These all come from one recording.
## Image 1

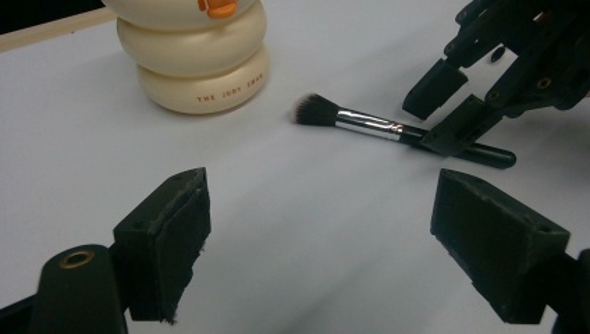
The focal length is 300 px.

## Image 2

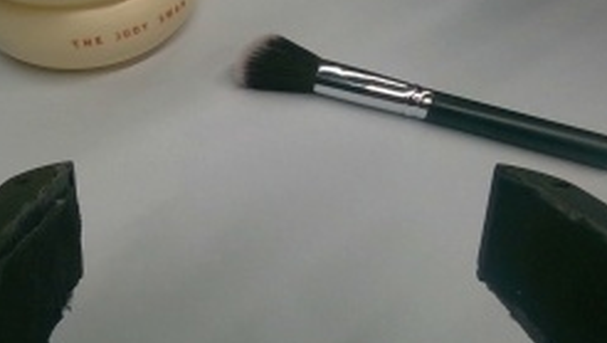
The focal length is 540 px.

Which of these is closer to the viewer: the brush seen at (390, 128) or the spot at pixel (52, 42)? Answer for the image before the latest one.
The brush seen at (390, 128)
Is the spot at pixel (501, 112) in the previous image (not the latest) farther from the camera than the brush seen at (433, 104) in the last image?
No
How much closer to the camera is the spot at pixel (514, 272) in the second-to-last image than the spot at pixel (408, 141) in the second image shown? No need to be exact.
15 centimetres
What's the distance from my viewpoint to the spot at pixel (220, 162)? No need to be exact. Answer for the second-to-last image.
20 centimetres
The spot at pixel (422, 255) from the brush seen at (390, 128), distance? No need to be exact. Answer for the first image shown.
9 centimetres
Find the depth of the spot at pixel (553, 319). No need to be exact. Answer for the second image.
9 centimetres
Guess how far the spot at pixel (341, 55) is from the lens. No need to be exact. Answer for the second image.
25 centimetres
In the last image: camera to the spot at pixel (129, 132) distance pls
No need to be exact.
21 centimetres
